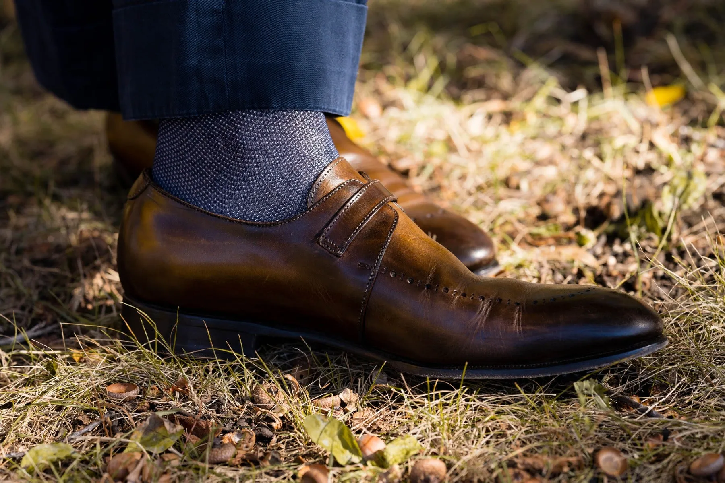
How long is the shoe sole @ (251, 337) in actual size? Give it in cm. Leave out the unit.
29.8
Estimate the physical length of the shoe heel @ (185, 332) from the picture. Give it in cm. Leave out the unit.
7.6
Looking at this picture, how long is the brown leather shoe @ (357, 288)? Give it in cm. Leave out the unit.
29.2
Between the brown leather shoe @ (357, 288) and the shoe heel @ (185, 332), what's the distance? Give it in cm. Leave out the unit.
10.5
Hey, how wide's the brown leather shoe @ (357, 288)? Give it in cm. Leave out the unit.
8.8
